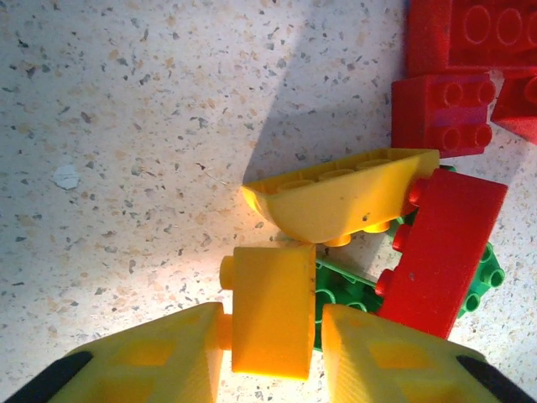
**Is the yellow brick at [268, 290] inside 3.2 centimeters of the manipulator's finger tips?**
Yes

